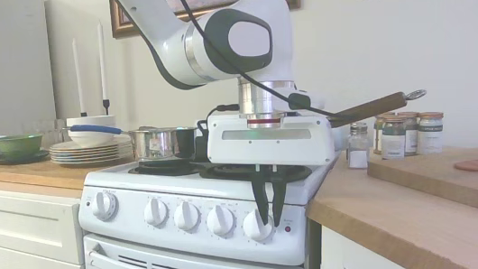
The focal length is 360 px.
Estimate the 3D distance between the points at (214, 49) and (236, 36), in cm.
3.3
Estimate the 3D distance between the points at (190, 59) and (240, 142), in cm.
15.8
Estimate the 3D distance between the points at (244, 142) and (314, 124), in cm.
11.0
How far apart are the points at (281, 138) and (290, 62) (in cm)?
11.3
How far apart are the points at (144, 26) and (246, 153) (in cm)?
24.6
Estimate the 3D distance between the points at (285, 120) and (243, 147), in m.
0.08
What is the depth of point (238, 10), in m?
0.47
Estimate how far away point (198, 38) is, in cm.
46.1
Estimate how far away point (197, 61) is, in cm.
47.7
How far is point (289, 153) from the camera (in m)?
0.53
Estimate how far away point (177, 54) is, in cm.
50.9
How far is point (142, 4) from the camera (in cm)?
50.8
